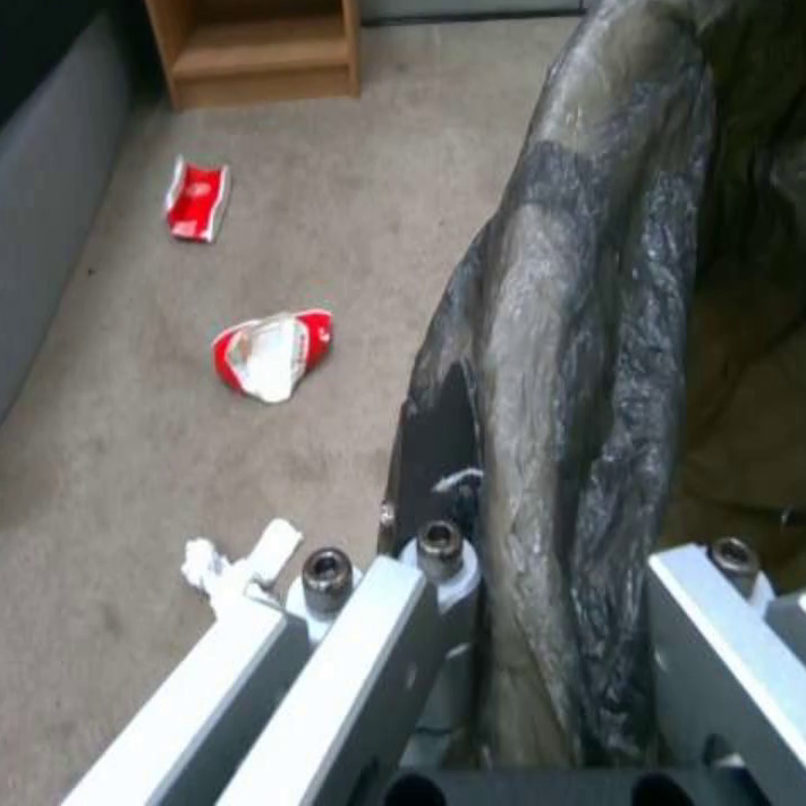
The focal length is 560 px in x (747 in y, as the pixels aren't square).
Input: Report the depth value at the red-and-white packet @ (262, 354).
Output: It's about 71.3 centimeters away.
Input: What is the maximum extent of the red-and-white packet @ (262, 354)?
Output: Somewhere around 14.6 centimeters.
